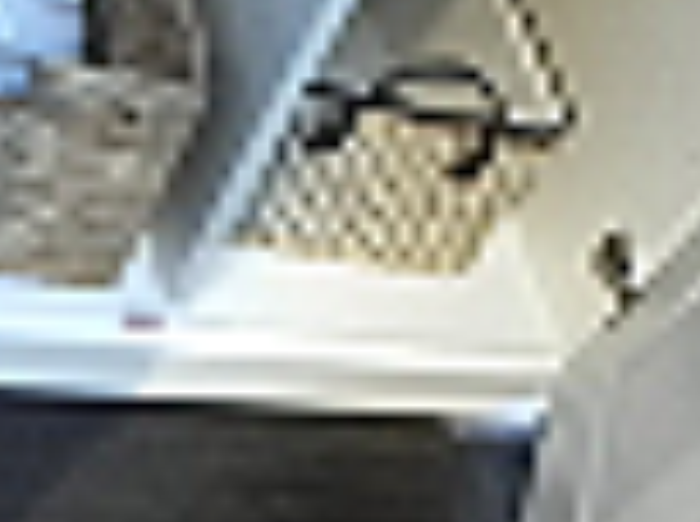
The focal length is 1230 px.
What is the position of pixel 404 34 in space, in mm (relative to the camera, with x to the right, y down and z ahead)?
(53, -222, 1276)

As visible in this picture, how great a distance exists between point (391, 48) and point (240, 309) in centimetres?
39.1

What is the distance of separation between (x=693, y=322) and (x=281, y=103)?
1.131 ft

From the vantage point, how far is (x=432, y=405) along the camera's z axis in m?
1.124

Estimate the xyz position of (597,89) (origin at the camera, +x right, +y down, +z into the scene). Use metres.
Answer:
(0.223, -0.153, 1.173)

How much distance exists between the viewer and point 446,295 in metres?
1.139

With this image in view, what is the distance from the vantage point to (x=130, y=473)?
95.5 centimetres

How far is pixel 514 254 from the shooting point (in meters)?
1.225

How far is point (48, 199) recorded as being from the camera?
33.88 inches

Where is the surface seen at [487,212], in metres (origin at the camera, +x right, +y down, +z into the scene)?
(0.119, -0.040, 1.104)

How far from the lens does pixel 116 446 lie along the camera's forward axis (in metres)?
0.966

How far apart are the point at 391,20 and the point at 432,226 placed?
0.964 ft

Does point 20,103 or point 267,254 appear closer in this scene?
point 20,103

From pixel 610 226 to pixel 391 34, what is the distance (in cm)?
31.7

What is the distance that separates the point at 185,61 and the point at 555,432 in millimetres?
465

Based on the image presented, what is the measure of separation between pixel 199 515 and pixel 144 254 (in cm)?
21.2

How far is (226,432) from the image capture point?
1.026m

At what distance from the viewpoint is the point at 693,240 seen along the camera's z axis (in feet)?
3.381

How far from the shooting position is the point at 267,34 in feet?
2.799
